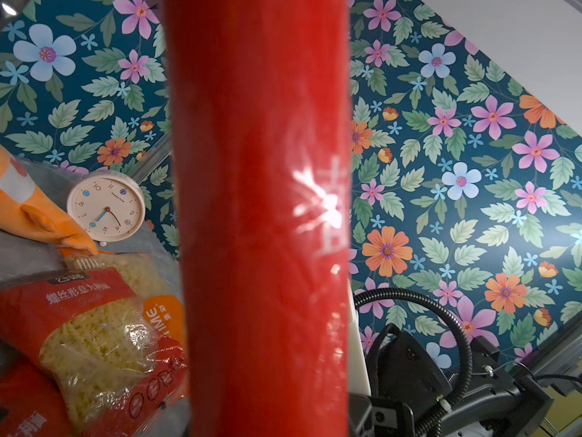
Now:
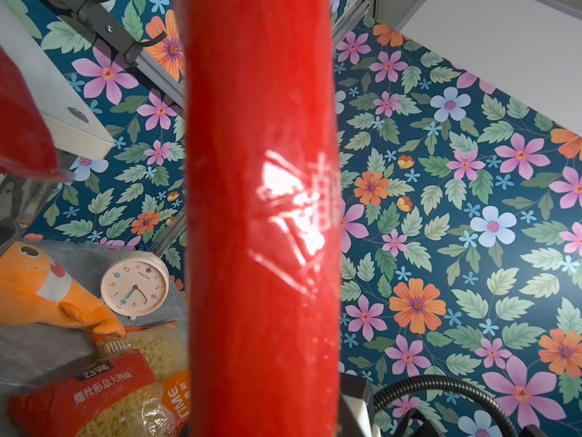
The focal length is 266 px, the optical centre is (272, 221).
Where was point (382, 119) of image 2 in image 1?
[372, 69]
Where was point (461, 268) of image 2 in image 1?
[429, 218]
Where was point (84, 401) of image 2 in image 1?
[59, 302]
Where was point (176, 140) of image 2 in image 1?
[155, 56]
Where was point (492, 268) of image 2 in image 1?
[455, 219]
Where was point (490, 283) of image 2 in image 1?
[453, 232]
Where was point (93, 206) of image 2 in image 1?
[55, 118]
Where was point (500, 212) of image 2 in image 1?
[469, 168]
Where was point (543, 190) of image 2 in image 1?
[506, 150]
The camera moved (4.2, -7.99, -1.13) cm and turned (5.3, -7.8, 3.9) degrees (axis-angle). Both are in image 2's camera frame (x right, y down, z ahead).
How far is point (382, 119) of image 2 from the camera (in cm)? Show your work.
In image 1: (372, 69)
Lens distortion: small, but non-square pixels can throw off triangulation
Depth by eye ≈ 71.3 cm
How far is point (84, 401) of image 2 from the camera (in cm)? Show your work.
In image 1: (59, 302)
Lens distortion: small, but non-square pixels can throw off triangulation
Depth by eye ≈ 32.6 cm
